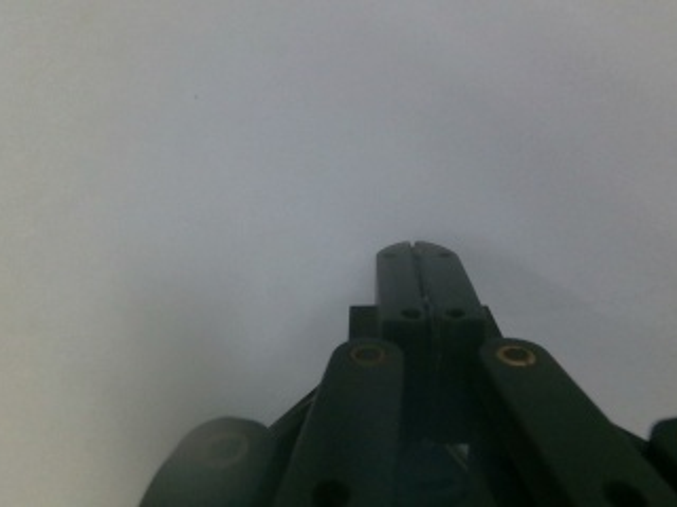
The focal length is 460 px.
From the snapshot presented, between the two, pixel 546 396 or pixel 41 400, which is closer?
pixel 546 396

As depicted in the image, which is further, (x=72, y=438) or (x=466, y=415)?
(x=72, y=438)

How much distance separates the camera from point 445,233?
0.116m

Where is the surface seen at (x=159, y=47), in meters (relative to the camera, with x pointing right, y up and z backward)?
(-0.056, 0.065, -0.149)

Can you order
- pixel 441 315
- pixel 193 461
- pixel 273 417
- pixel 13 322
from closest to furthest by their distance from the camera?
pixel 193 461 → pixel 441 315 → pixel 273 417 → pixel 13 322

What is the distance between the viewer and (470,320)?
7.5 cm

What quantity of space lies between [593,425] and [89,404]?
0.111 metres

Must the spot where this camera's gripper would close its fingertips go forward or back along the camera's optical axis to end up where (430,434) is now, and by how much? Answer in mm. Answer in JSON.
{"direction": "back", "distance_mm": 34}

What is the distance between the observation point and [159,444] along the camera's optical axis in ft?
0.360

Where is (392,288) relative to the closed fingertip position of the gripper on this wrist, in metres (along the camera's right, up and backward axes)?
(-0.007, 0.002, 0.026)

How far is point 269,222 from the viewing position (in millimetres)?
124

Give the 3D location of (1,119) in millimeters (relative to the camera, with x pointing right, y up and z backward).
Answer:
(-103, 41, -148)

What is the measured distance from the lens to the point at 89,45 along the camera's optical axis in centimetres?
15.3

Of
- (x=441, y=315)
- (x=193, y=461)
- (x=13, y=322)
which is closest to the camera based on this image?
(x=193, y=461)

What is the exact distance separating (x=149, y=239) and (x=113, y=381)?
0.037 m

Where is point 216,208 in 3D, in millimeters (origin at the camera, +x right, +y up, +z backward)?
(-33, 12, -128)

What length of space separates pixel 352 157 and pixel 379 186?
12mm

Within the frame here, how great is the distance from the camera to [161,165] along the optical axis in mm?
134

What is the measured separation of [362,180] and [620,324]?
73mm

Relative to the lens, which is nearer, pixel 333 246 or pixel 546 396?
pixel 546 396

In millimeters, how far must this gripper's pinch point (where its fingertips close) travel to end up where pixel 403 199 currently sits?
25

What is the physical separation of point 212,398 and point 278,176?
60 millimetres

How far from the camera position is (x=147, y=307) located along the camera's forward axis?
4.77 inches

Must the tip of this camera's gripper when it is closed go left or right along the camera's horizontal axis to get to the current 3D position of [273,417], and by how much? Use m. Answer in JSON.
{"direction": "left", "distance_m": 0.031}

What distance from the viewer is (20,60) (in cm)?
15.5

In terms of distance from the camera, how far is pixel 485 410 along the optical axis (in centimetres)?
7.0
